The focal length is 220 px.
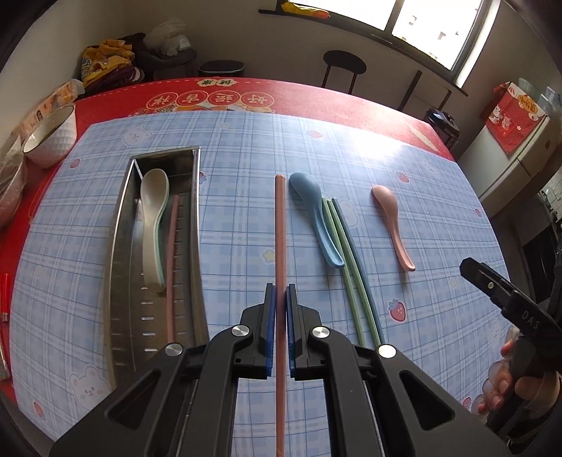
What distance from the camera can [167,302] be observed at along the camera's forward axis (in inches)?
7.11

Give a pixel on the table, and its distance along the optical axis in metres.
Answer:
[245,102], 0.386 metres

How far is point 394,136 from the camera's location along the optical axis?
0.427 metres

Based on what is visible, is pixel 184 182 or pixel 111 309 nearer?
pixel 111 309

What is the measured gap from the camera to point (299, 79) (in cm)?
102.6

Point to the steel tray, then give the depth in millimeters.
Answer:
[194,211], 193 millimeters

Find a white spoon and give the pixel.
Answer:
[152, 218]

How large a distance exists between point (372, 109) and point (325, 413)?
646 millimetres

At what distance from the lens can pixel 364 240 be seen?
259mm

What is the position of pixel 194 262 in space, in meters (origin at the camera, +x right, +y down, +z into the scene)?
(-0.070, 0.024, 0.170)

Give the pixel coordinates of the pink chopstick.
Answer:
(280, 225)

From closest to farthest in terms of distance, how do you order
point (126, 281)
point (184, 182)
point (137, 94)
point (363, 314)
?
point (126, 281) → point (363, 314) → point (184, 182) → point (137, 94)

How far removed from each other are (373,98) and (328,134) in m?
1.174

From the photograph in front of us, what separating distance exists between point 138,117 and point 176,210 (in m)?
0.283

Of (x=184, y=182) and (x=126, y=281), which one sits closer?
(x=126, y=281)

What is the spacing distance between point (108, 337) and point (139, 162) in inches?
8.09

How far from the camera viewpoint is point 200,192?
25.4 cm

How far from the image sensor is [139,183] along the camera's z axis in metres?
0.236

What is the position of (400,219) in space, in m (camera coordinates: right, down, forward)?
(0.182, -0.021, 0.289)

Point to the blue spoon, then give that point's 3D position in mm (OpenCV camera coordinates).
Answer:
(316,218), at (44, -18, 253)

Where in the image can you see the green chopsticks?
[345, 268]

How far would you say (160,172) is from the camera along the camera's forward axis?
22.7 cm

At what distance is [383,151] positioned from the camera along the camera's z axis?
0.378 metres
